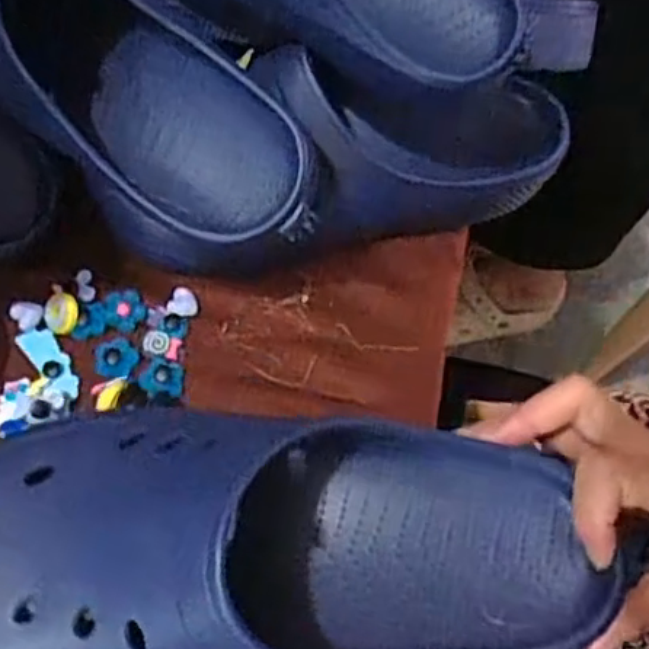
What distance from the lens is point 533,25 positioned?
0.504 m

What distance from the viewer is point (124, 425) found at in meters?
0.370

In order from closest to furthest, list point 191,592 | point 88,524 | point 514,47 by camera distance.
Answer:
1. point 191,592
2. point 88,524
3. point 514,47

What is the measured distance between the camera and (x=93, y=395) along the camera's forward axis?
47.3cm

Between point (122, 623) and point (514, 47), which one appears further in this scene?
point (514, 47)

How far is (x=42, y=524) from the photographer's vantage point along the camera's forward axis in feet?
1.112

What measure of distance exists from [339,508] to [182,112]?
8.91 inches

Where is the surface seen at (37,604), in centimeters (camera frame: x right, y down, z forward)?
(-11.4, 11.1, 32.7)

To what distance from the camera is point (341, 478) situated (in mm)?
380

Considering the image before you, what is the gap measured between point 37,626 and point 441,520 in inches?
6.88

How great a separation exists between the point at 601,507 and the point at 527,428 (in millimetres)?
45

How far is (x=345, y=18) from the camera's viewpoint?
1.402 ft

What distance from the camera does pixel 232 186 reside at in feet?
1.452

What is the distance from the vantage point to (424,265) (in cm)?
52.8

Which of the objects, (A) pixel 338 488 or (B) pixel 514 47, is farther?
(B) pixel 514 47

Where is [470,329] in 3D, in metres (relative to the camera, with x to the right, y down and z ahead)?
(0.202, 0.007, 1.189)

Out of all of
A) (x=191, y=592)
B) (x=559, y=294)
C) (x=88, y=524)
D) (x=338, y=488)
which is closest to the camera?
(x=191, y=592)

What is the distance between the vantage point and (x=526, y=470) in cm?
37.0

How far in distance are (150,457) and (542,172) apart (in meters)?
0.302

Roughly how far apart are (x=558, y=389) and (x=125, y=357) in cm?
24.3

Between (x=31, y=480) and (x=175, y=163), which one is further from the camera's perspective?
(x=175, y=163)

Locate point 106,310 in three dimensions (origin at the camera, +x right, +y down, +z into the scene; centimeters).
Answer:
(-13.1, -0.8, 49.7)

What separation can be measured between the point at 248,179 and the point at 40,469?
18.2 centimetres
